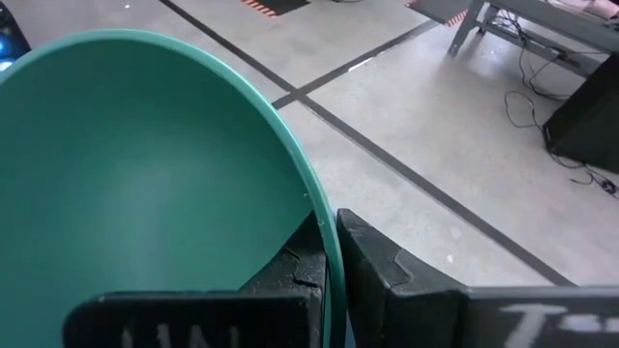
From the lens, the spot at [158, 243] is about 0.15 metres away.
The Euclidean distance from the spot at [369, 45] to the spot at [119, 175] measures 2.56 metres.
The spot at [360, 162] is at a depth of 1.69 metres.
Seen from the camera, the spot at [21, 288] lies at a depth of 0.13 metres.
The distance from the camera to the spot at [369, 45] is 2.44 metres.
